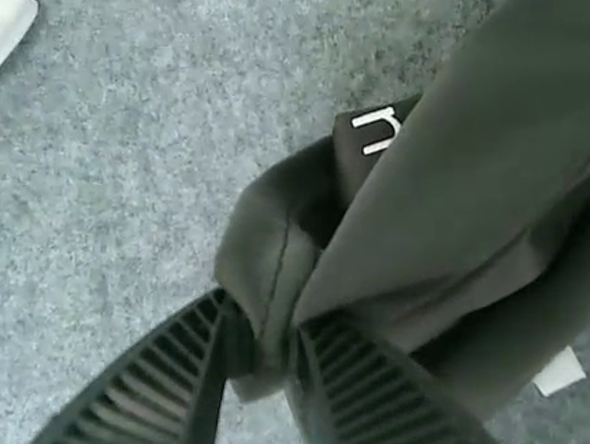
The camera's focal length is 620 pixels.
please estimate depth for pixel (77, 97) 8.8 in
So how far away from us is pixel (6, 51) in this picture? 8.2 in
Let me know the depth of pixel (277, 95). 8.7 in
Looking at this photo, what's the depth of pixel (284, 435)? 9.3 in
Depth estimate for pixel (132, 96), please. 8.8 in
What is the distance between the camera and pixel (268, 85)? 8.7 in
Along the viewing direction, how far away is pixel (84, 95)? 8.8 in
